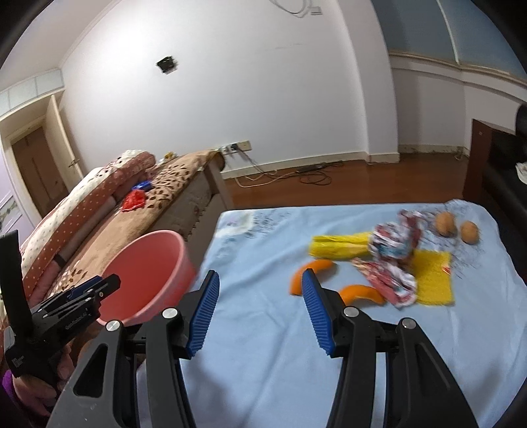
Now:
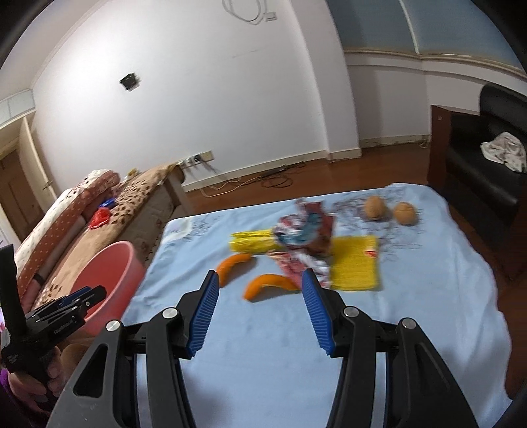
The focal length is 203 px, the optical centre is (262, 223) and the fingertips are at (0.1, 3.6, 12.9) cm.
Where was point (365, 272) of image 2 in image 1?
[442, 288]
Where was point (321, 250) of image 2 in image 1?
[405, 262]
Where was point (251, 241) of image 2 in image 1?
[336, 247]
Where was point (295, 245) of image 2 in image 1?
[393, 257]
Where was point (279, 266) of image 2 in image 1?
[367, 277]
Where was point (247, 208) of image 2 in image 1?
[318, 208]
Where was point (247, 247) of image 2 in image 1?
[329, 253]
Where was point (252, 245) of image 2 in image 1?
[335, 251]
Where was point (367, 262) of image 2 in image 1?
[443, 278]
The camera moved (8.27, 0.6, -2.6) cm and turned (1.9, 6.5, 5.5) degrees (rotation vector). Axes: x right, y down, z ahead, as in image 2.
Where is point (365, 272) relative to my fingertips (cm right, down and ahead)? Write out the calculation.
Same point in image 1: (442, 288)
Lens distortion: too large to triangulate
Depth: about 20.2 cm
Right of the camera: about 11.6 cm
Down from the camera: about 5.5 cm
From the fingertips = (right, down, depth) - fingertips = (11.6, 5.5, 20.2) - (0.1, 3.6, 12.9) = (11.5, 1.9, 7.3) cm
If I closed now, would that point be between the fingertips? no
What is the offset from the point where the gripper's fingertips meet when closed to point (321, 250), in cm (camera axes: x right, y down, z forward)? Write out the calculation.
Same point in image 1: (405, 262)
Lens distortion: too large to triangulate
Depth: about 23.7 cm
Right of the camera: about 7.2 cm
Down from the camera: about 3.3 cm
From the fingertips = (right, down, depth) - fingertips = (7.2, 3.3, 23.7) - (0.1, 3.6, 12.9) = (7.1, -0.3, 10.8) cm
If I closed now, would that point be between the fingertips? no
